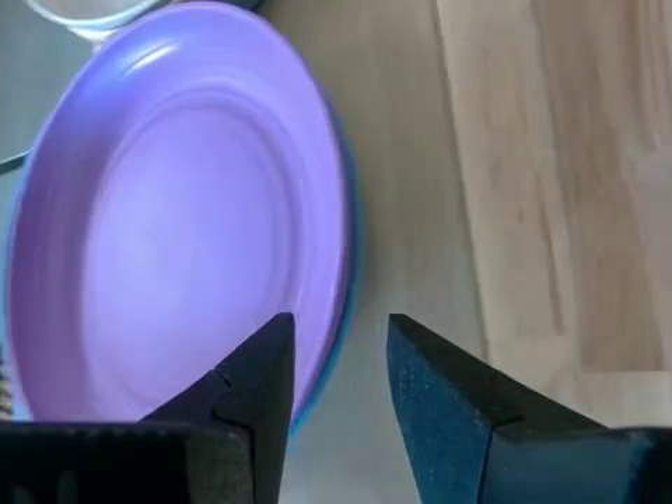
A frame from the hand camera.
In this image, the depth of the purple plate at (178, 210) is roughly 18.3 cm.
Seen from the wrist camera, the purple plate at (178, 210) is offset from the fingertips by 6.2 cm to the left.
